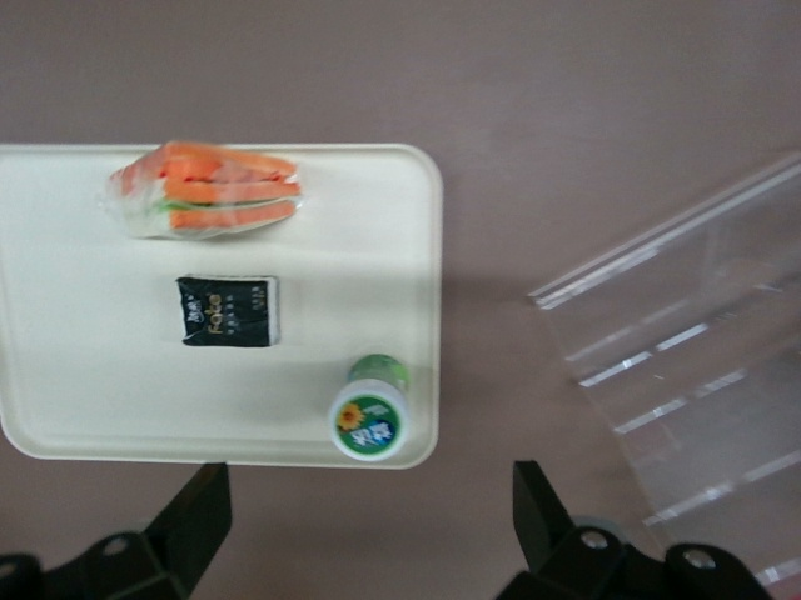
jaws-to-wrapped sandwich at x=207, y=188 translation:
Left by 11.5 centimeters, up by 10.4 centimeters, forward by 15.8 centimeters.
Euclidean distance to the green gum at x=372, y=416 from fingertips:
17.2 centimeters.
the small black packet at x=228, y=311 L/R of the jaws:
Left.
forward gripper travel left to the small black packet at x=228, y=311:
21.8 centimeters.
the cream tray at x=75, y=400 lateral side relative to the gripper:
Left.
gripper approach offset of the cream tray at x=75, y=400:
25.9 centimeters.
